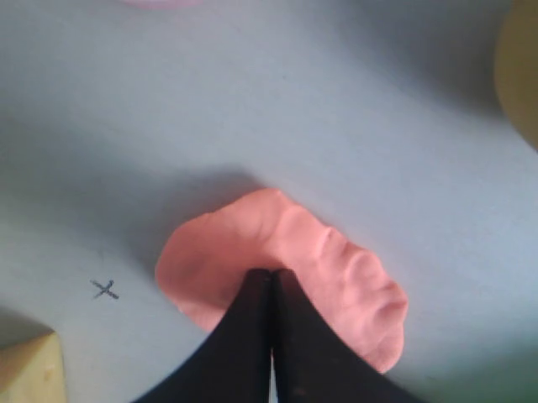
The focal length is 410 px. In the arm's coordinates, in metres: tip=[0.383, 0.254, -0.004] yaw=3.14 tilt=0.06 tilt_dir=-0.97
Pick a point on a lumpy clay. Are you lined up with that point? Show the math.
Lumpy clay: at (337, 269)
Where the gripper would land: (273, 266)
Gap right in the picture ≈ 0.020 m
Gap up in the picture ≈ 0.005 m
Picture right, in the arm's axes = (cos(yaw), sin(yaw)) = (cos(3.14), sin(3.14)) = (-1.000, 0.002)
Picture up, in the arm's axes = (-sin(yaw), cos(yaw)) = (-0.002, -1.000)
Move = gap right * picture right + gap up * picture up = 0.020 * (-1.000, 0.002) + 0.005 * (-0.002, -1.000) = (-0.020, -0.005) m
New position = tip + move = (0.383, 0.254) + (-0.020, -0.005) = (0.363, 0.249) m
Length of the move = sqrt((-0.020)^2 + (-0.005)^2) = 0.021 m
Lined up (within 0.02 m)? 0.021 >= 0.02, so no
